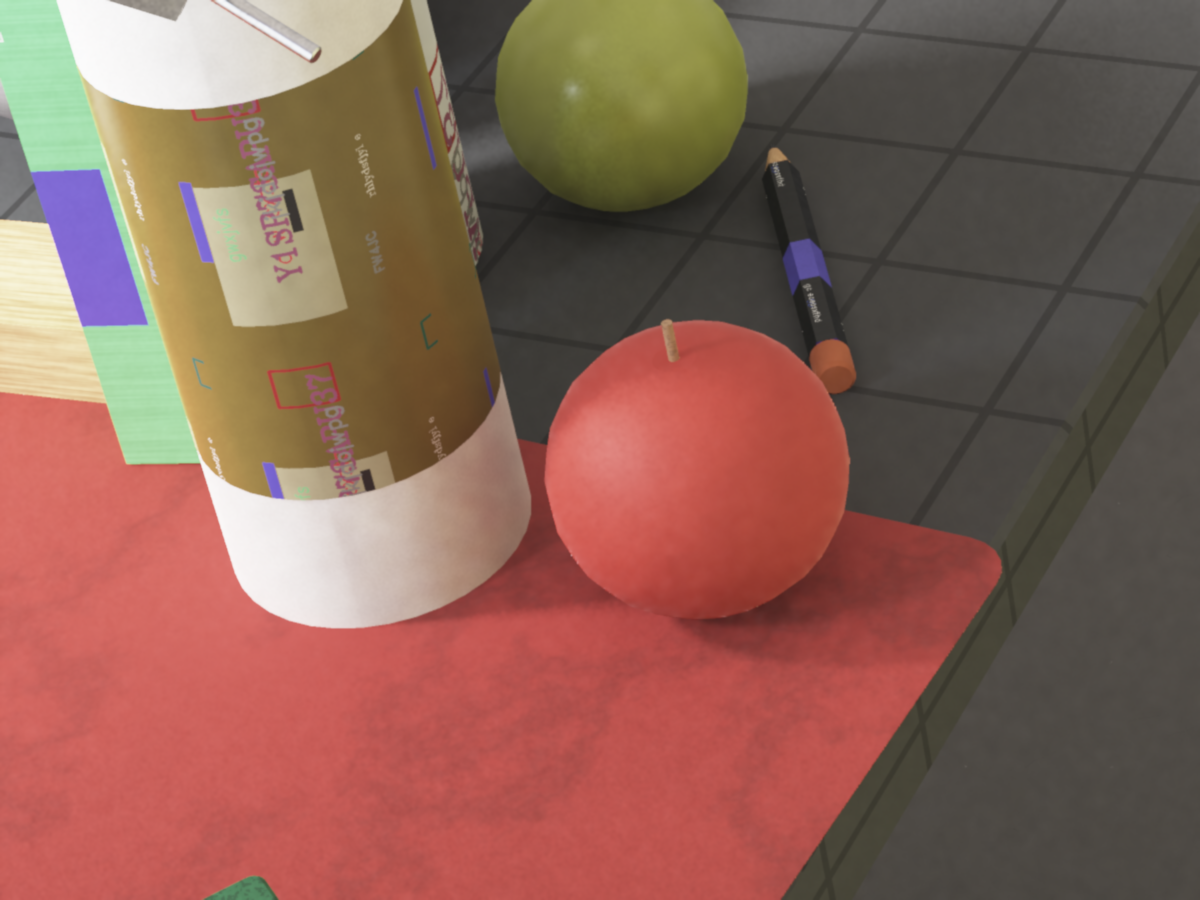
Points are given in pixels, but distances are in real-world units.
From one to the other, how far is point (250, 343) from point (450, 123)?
15.3cm

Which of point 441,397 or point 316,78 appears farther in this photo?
point 441,397

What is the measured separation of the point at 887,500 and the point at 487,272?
159mm

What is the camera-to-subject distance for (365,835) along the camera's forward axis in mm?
823

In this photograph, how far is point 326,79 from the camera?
2.608ft

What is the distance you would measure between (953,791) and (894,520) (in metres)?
1.170

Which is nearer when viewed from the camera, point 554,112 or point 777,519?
point 777,519

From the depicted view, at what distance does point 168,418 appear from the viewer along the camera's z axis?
0.937 metres

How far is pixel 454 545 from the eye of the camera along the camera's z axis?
0.876 meters

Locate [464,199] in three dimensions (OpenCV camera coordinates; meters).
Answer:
(-0.036, -0.067, 0.976)

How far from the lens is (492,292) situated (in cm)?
98.4

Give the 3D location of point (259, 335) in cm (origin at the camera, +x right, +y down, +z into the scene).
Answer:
(-7.7, -2.6, 82.9)

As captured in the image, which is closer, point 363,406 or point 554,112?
point 363,406

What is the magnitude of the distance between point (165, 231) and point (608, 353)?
4.20 inches

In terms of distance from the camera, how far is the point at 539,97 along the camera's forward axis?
0.968 meters

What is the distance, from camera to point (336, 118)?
0.801m

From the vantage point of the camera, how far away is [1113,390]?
91.8cm
